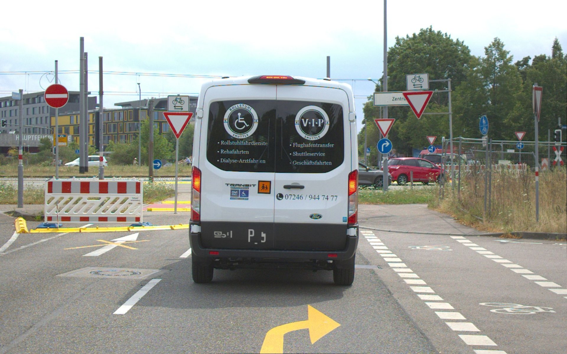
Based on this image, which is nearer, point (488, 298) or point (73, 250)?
point (488, 298)

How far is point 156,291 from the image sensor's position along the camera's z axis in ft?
38.9

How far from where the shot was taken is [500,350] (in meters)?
8.42

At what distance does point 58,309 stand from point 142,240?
28.5ft

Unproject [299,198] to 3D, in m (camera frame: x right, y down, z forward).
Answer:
(0.20, 0.27, 11.18)

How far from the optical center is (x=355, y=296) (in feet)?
38.5

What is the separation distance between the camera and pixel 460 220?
2384 cm

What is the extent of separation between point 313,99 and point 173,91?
16.6m

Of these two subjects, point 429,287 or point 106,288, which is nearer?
point 106,288

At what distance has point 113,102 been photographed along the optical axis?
102 feet

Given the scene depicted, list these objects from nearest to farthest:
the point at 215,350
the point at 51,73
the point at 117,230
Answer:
the point at 215,350
the point at 117,230
the point at 51,73

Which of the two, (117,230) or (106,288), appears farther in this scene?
(117,230)

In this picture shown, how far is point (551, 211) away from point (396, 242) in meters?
4.51

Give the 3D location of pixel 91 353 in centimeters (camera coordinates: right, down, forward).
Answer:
(-152, 143, 808)

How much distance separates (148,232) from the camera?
69.7 ft

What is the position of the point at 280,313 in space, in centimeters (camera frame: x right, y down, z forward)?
(-2, 142, 1034)

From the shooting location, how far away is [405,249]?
18258 millimetres

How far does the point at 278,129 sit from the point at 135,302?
8.02ft

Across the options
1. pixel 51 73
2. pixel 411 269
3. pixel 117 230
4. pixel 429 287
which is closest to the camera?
pixel 429 287

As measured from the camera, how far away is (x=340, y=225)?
11188 mm

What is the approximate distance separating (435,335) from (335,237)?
2339 mm

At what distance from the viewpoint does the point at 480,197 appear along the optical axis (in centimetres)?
2451

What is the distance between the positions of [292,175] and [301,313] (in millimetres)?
1619
